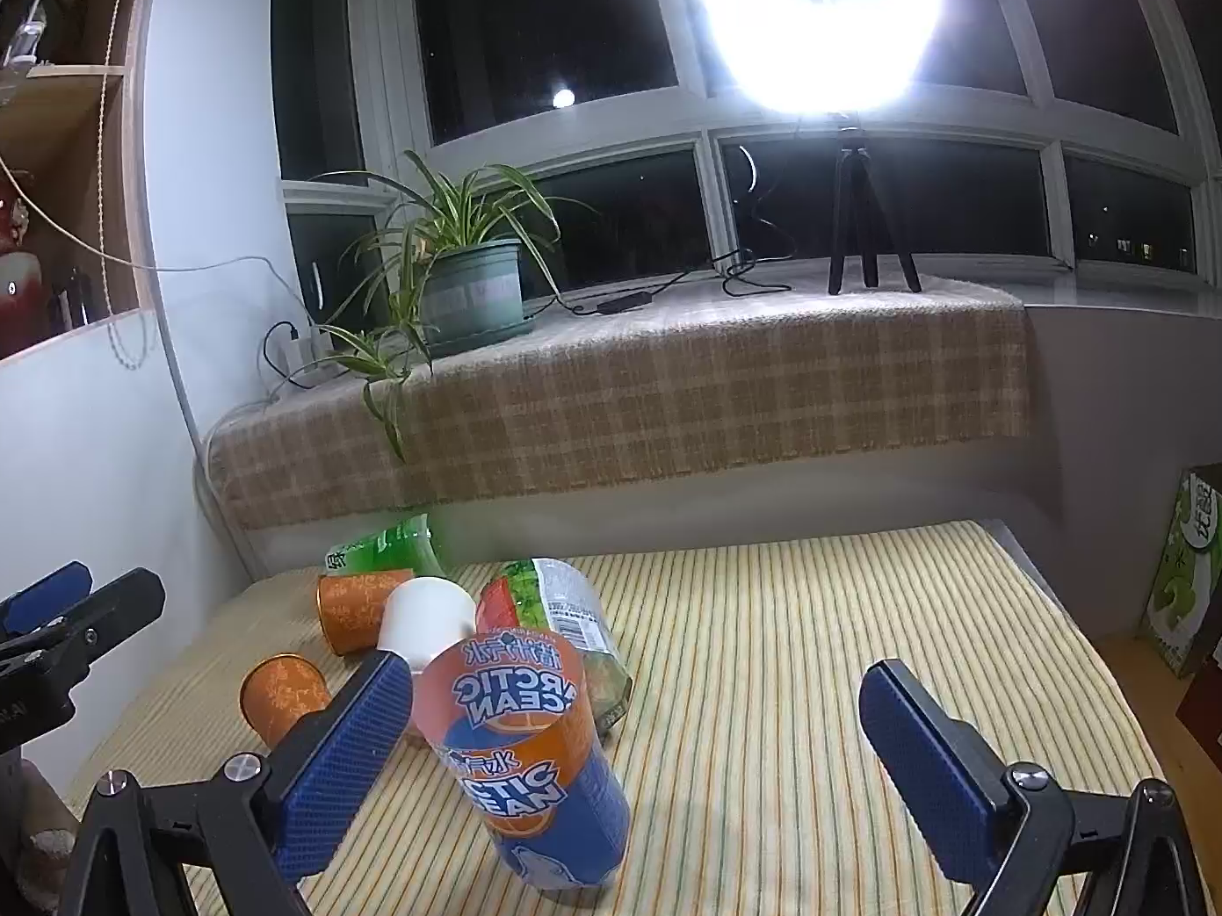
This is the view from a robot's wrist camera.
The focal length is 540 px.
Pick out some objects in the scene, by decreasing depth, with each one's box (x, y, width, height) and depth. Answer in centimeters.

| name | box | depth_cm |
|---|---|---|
| potted spider plant | [323, 150, 237, 310] | 53.5 |
| green plastic package | [323, 514, 123, 63] | 46.9 |
| plaid cloth | [208, 272, 822, 257] | 44.3 |
| black tripod | [828, 126, 94, 169] | 44.2 |
| orange paper cup | [316, 569, 98, 87] | 38.6 |
| white cup | [377, 576, 99, 98] | 32.8 |
| colorful snack package | [477, 559, 156, 177] | 31.2 |
| orange paper cup | [239, 653, 92, 95] | 28.3 |
| blue orange soda can | [413, 628, 217, 263] | 16.9 |

